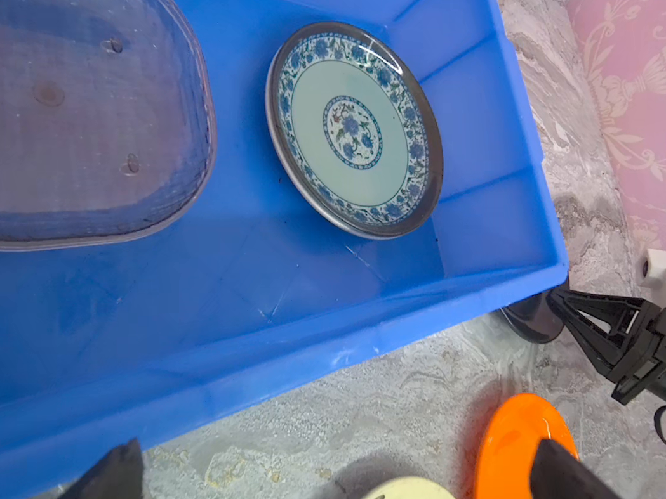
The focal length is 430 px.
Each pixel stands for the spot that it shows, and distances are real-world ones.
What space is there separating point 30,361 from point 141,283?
5.3 cm

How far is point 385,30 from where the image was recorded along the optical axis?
0.365 m

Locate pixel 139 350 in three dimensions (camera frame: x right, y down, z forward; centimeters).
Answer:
(-9.3, 4.5, 21.1)

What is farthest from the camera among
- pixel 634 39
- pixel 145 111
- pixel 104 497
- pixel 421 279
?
pixel 634 39

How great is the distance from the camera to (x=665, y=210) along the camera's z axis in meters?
0.640

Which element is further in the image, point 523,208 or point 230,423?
point 523,208

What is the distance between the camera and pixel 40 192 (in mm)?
186

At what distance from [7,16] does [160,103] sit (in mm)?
72

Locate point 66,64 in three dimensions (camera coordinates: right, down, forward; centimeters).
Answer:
(-13.0, -8.5, 20.4)

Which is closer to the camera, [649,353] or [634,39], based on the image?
[649,353]

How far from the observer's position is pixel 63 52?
0.204 meters

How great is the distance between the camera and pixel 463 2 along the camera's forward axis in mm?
310

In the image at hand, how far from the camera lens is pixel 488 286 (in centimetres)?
23.2

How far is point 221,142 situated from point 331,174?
0.074 metres

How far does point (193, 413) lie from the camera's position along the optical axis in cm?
13.3

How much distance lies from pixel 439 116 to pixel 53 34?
0.260m

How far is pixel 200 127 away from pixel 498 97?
20.8 centimetres

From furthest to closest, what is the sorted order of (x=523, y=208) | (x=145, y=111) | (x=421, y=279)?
(x=421, y=279) > (x=523, y=208) > (x=145, y=111)

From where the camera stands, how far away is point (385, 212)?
0.301 m

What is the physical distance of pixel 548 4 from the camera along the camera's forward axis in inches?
24.17

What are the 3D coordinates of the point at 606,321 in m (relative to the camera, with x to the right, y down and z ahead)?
(0.267, 0.065, 0.419)

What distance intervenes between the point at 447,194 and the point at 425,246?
0.144ft

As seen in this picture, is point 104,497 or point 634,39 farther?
point 634,39
